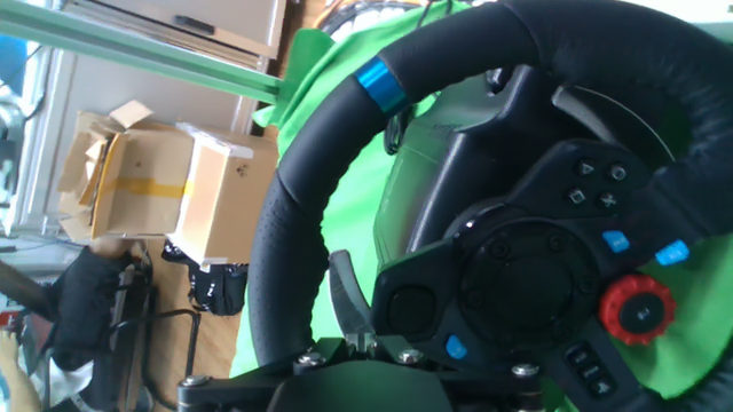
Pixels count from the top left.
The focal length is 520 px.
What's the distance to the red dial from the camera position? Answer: around 25.9 centimeters
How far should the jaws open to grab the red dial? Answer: around 3.6 centimeters
